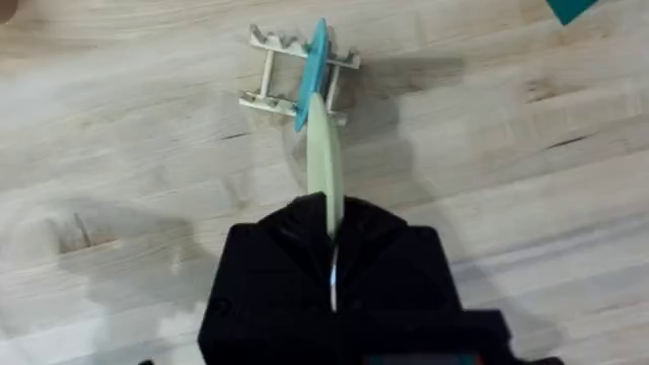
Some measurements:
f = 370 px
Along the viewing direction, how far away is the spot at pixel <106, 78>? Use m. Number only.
0.436
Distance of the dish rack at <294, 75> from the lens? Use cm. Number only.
43.7
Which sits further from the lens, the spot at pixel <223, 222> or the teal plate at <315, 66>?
spot at pixel <223, 222>
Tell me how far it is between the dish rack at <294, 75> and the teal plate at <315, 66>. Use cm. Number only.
10.4
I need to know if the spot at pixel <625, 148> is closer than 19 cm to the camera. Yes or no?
No.
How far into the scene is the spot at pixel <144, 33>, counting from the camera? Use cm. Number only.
43.0
